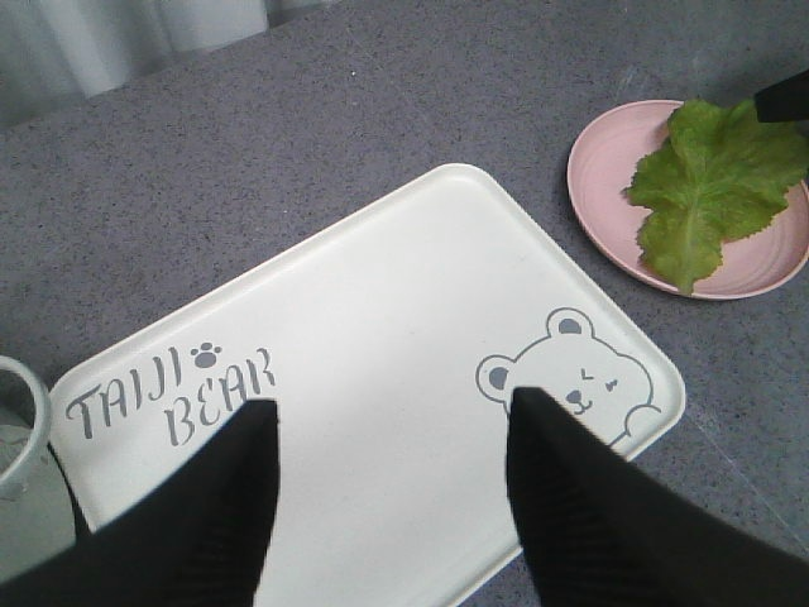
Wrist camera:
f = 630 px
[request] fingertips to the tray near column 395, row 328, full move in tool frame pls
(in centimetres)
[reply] 0.9 to the right, then 12.9 down, then 30.7 forward
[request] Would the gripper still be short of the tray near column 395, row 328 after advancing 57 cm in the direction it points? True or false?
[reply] false
